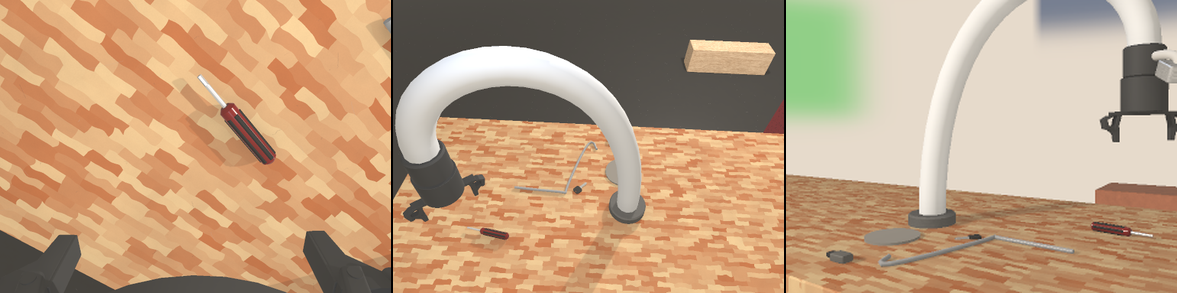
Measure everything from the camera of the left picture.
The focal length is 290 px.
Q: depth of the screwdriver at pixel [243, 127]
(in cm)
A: 24.1 cm
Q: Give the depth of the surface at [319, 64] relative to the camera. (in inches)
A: 9.2 in
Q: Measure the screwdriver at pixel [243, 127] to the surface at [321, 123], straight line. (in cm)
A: 7.4 cm
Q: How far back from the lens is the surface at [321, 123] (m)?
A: 0.257 m
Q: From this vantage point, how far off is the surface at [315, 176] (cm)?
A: 27.9 cm
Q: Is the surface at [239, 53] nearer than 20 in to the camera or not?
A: yes
